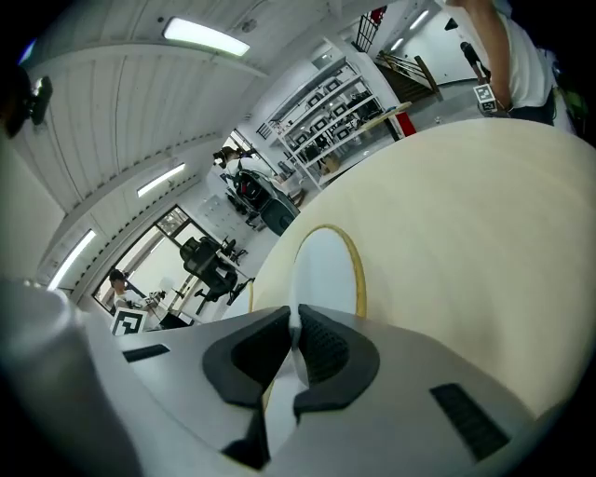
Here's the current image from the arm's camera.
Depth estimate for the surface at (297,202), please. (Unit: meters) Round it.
3.6 m or so.
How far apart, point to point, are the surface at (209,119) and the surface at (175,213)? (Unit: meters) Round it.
That's roughly 3.0 m.
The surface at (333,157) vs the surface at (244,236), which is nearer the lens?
The surface at (333,157), I think.
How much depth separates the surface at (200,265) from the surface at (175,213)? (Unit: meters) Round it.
Roughly 2.1 m.
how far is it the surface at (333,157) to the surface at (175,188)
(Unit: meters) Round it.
~4.7 m
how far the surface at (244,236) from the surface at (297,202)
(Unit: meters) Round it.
2.3 m or so.
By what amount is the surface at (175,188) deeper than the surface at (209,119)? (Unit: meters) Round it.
The surface at (175,188) is farther by 1.2 m.
